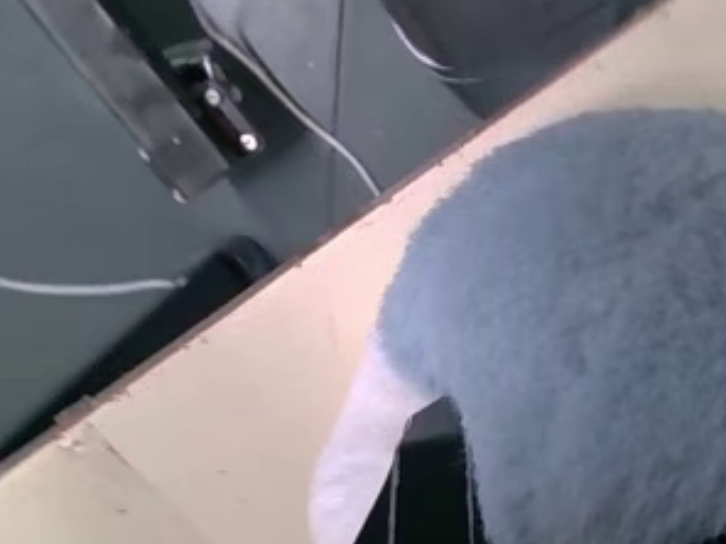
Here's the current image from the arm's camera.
Taking depth into account, what's the distance between the fluffy zip charm at (685, 341) and the surface at (518, 219), in meters? Number only. Answer: 0.019
How far is the surface at (719, 447) from where the picture was taken, in meters? Number only. Answer: 0.063
Which of the surface at (518, 219) and the surface at (72, 501) is the camera farther from? Answer: surface at (72, 501)
Depth comparison between the surface at (74, 525) and the fluffy zip charm at (685, 341): which is farther? Answer: surface at (74, 525)
Quick one: the surface at (334, 94) nearer the lens than the surface at (675, 417)? Return a boolean. Answer: False
Calculate the distance from the surface at (334, 94) to the surface at (719, 447). Measure in meters. Number only. Answer: 0.787
